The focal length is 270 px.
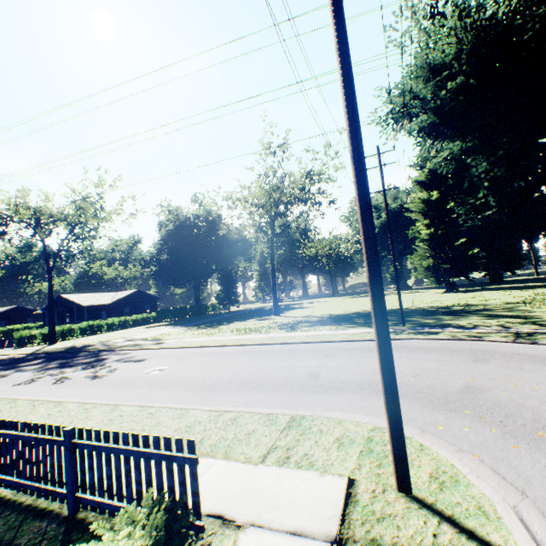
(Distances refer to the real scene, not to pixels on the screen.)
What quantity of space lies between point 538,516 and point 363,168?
495 cm

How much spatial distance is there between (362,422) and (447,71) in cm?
3417

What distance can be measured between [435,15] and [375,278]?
37.2 m

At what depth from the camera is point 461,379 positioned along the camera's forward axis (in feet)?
25.5

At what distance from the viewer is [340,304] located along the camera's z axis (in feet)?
146

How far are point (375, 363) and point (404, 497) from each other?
6755 mm

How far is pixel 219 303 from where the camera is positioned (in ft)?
209

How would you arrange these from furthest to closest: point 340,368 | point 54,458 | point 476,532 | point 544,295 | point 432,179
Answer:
point 432,179
point 544,295
point 340,368
point 54,458
point 476,532

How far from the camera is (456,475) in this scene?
4008 mm

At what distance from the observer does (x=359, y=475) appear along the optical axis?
13.9 ft

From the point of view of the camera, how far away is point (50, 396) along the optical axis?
1084cm

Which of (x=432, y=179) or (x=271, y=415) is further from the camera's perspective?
(x=432, y=179)

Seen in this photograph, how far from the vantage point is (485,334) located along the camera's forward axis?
12.4m

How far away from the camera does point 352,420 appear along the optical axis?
598 cm

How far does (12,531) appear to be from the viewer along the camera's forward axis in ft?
13.2

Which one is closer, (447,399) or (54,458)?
(54,458)

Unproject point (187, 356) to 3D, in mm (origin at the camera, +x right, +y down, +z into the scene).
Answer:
(-4946, 4799, 15750)

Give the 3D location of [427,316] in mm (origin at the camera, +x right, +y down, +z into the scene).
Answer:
(11751, 3270, 20719)

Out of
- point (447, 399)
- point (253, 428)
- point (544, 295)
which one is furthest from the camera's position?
point (544, 295)

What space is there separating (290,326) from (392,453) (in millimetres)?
19761

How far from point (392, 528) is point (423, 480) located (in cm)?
104

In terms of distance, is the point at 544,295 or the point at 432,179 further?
the point at 432,179

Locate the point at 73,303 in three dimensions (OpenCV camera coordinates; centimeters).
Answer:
(-3281, 499, 4497)
